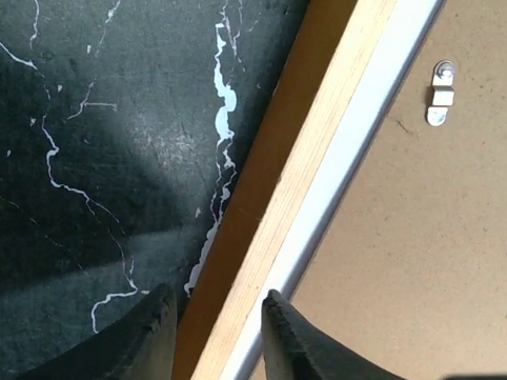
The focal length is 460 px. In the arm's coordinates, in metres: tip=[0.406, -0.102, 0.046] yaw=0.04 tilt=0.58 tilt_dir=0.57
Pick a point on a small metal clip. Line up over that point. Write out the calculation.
Small metal clip: at (444, 70)
Going straight down, the gripper lands at: (180, 250)
Gap right in the picture: about 0.104 m
Gap up in the picture: about 0.057 m
Picture right, in the arm's axes = (cos(yaw), sin(yaw)) = (cos(0.04), sin(0.04)) = (0.999, 0.040)
Picture up, in the arm's axes = (-sin(yaw), cos(yaw)) = (-0.040, 0.999)
Move = gap right * picture right + gap up * picture up = 0.104 * (0.999, 0.040) + 0.057 * (-0.040, 0.999) = (0.102, 0.061) m
Goal = tip + move = (0.406, -0.102) + (0.102, 0.061) = (0.508, -0.041) m
Distance to move = sqrt(0.102^2 + 0.061^2) = 0.119 m
Lined up to begin with (within 0.02 m)? 0.119 >= 0.02, so no
